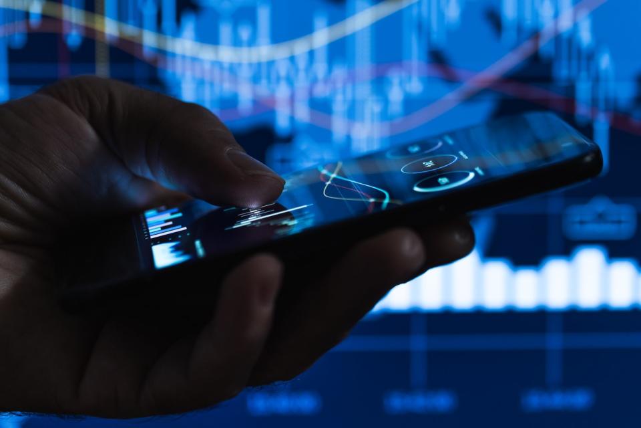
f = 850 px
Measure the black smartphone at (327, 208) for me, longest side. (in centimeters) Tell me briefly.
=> 14.5 centimetres.
